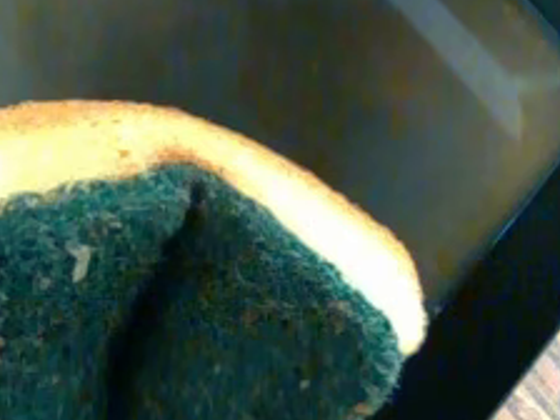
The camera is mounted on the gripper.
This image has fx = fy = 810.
Does the spot at pixel (121, 51) appear closer to the camera than the spot at pixel (243, 418) in this picture? Answer yes or no. No
Give the depth of the spot at pixel (256, 328) relative to the camera. Answer in inches. Roughly is fine. 3
Give the 3D distance separating the spot at pixel (121, 51) and the spot at pixel (31, 328). Answer in inches. Roughly is fine. 6
Need depth of the spot at pixel (503, 161) from the camera. Answer in inches. Roughly is fine. 10
Range to the spot at pixel (128, 356)? Answer in inches. Roughly is fine. 3
